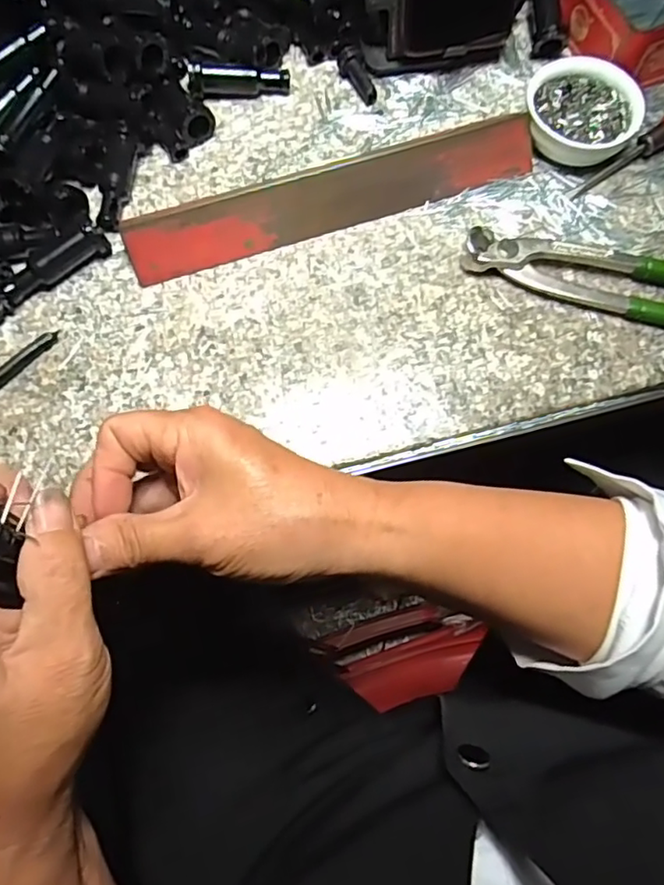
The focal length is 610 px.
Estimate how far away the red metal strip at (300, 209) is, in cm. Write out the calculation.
Edges: (127, 256), (530, 138)
Real size ≈ 25.7 cm
Size in the image = √((530 − 127)² + (256 − 138)²) = 420 px
Depth = focal length × real size ÷ size in the image = 610 × 25.7 ÷ 420 = 37.3 cm
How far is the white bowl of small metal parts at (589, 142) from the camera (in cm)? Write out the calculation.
Edges: (527, 109), (645, 109)
Real size ≈ 7.6 cm
Size in the image = 645 − 527 = 118 px
Depth = focal length × real size ÷ size in the image = 610 × 7.6 ÷ 118 = 39.3 cm
